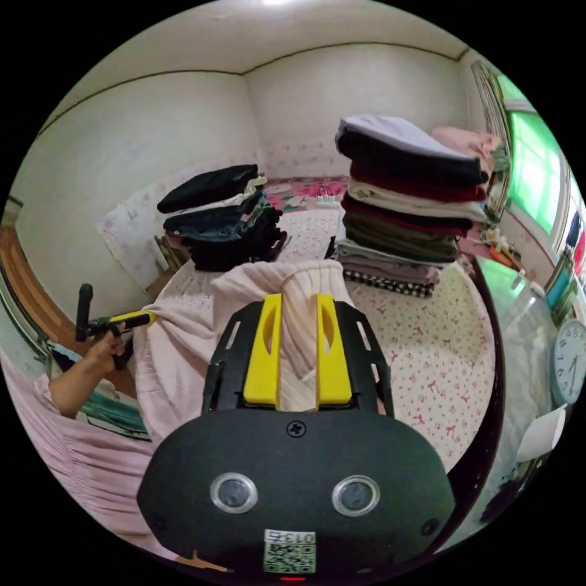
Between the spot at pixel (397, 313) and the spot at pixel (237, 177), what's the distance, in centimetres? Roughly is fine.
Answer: 64 centimeters
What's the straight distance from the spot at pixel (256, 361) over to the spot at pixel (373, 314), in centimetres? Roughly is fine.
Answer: 43 centimeters
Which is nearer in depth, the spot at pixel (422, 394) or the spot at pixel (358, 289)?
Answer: the spot at pixel (422, 394)
